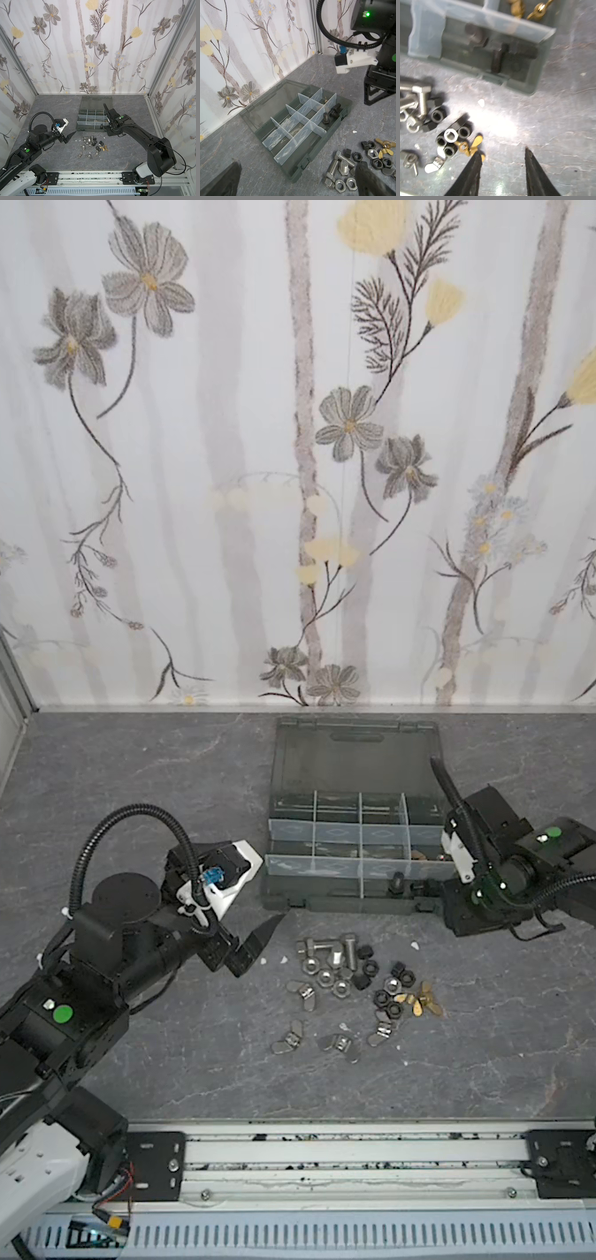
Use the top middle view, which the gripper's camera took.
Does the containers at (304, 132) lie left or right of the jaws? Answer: Right.
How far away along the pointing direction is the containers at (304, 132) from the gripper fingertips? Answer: 222 millimetres.
